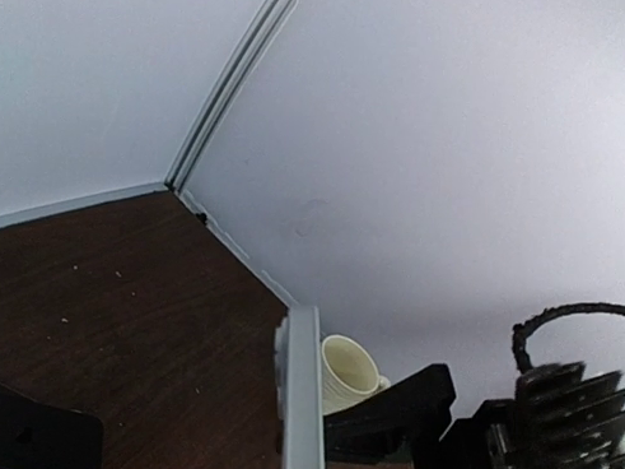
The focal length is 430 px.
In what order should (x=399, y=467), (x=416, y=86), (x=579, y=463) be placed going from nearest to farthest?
(x=579, y=463) → (x=399, y=467) → (x=416, y=86)

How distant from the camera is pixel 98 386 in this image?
1.253 ft

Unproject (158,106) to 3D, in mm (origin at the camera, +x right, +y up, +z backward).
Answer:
(-234, 200, -612)

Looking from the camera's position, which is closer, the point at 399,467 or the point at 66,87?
the point at 66,87

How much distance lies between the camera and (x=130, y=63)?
0.502 metres

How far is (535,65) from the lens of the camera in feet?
1.671

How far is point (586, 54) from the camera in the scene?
47.4cm

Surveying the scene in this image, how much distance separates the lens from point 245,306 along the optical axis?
0.620 metres

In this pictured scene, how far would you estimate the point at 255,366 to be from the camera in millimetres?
537

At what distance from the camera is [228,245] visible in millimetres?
770

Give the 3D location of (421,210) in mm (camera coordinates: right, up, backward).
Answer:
(162, 36, -621)

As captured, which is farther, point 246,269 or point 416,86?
point 246,269

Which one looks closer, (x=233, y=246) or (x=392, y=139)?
(x=392, y=139)

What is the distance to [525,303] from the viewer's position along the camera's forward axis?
57.7 centimetres

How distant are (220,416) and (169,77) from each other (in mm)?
474

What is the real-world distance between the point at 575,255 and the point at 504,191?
5.48 inches

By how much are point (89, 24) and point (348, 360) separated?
1.713ft

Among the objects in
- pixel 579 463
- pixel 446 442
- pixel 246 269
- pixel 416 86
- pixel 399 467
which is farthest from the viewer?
pixel 246 269

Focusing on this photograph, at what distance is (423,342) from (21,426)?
56.9 centimetres

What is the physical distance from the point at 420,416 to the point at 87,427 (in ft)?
1.013

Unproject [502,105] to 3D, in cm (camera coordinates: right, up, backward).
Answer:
(26.3, 18.3, -54.2)

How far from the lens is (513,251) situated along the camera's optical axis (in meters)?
0.573

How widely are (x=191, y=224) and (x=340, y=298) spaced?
27.7 centimetres
